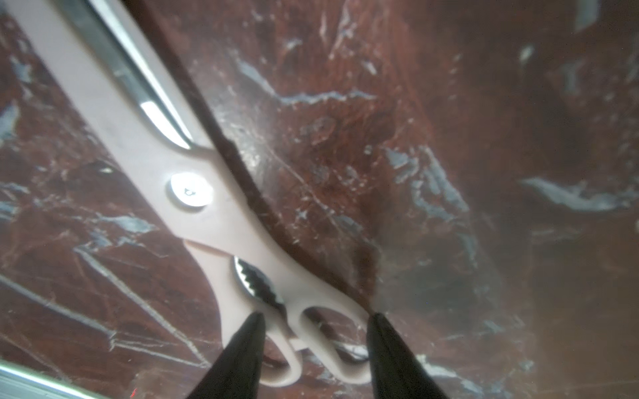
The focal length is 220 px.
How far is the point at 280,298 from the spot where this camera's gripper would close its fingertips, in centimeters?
1.8

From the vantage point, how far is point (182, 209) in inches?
2.88

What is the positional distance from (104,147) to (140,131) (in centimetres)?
2.0

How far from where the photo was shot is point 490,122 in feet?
0.20

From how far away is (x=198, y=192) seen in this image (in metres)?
0.07

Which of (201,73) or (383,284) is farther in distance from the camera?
(383,284)

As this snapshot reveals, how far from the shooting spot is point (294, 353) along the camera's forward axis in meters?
0.12

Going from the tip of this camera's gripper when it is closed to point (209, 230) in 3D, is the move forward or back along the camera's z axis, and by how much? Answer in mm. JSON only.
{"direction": "back", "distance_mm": 18}

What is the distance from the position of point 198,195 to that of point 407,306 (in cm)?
9.6

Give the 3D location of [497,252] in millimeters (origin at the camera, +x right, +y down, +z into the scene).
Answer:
(69, 20, 84)

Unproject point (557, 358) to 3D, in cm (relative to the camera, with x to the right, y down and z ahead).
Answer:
(12.4, 7.7, 11.4)

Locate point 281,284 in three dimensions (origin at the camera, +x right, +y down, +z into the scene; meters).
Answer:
(-0.013, 0.033, 0.091)

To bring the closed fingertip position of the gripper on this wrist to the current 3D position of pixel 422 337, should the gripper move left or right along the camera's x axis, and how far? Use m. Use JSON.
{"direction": "right", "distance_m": 0.053}

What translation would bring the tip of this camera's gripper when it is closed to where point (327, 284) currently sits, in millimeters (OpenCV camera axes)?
(5, -15, 1)

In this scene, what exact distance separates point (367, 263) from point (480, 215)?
0.04 meters

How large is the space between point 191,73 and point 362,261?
8.2cm

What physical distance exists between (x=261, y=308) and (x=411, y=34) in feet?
0.34

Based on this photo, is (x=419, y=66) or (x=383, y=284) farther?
(x=383, y=284)

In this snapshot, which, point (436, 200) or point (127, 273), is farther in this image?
point (127, 273)

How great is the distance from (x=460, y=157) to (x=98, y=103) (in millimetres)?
105

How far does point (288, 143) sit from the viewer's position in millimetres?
68

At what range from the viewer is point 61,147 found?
7.3 centimetres

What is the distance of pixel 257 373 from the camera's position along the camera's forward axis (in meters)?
0.09

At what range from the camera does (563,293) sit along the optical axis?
0.303ft

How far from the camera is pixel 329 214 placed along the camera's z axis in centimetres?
8.0
